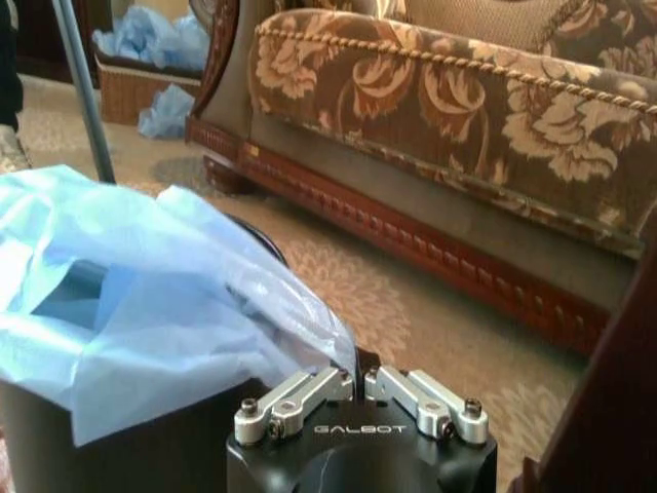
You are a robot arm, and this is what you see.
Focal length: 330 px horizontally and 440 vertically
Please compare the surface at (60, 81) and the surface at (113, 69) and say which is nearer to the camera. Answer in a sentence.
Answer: The surface at (113, 69) is in front.
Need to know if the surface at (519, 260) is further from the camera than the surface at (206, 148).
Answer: No
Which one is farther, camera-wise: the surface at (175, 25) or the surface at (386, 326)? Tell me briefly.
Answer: Looks like the surface at (175, 25).
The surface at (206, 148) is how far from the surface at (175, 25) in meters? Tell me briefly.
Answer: Estimated: 0.88 m.
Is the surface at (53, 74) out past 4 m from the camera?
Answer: No
